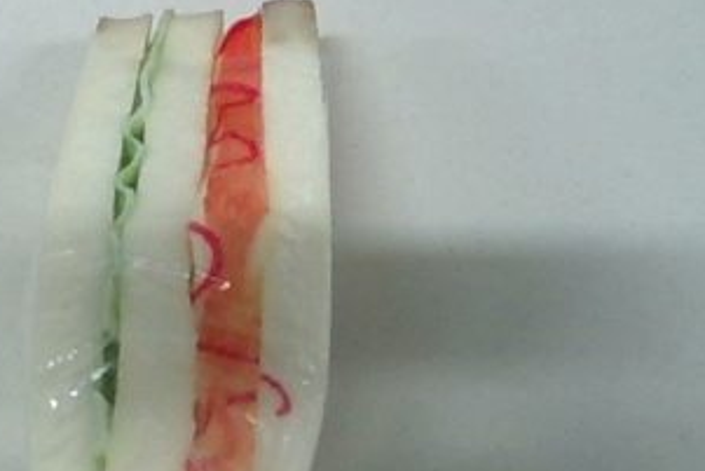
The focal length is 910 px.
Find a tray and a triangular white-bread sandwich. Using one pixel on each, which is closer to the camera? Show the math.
Tray: at (645, 3), depth ≈ 20.7 cm
Triangular white-bread sandwich: at (183, 289), depth ≈ 13.4 cm
Comparison: 13.4 < 20.7
Closer to the camera: triangular white-bread sandwich
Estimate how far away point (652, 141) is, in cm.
21.4
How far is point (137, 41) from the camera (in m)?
0.165
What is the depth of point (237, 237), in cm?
13.7
